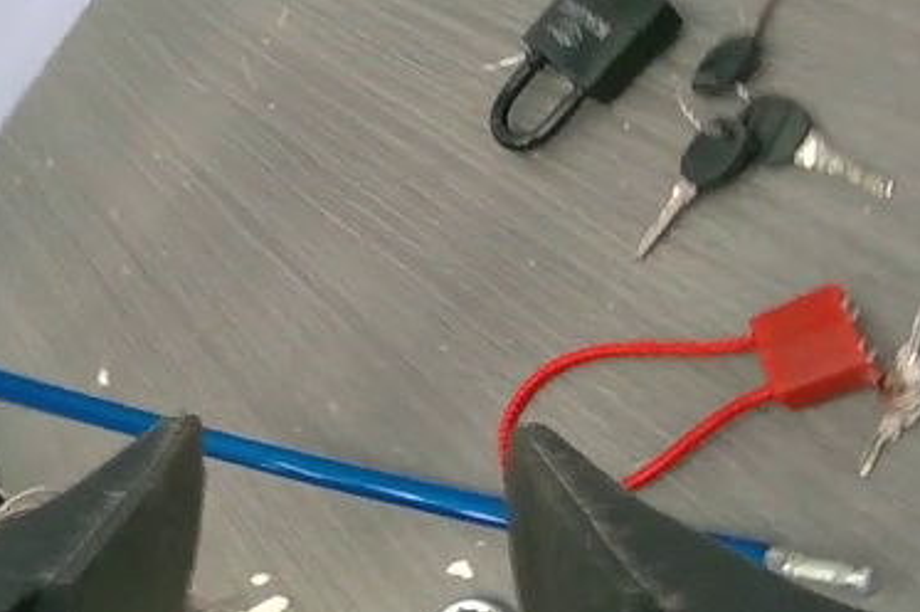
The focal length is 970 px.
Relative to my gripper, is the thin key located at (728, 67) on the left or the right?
Right.
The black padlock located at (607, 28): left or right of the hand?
Right.
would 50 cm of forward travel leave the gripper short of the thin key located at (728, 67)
No.
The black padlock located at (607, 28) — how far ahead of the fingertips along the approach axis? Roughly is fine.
Approx. 27 cm.
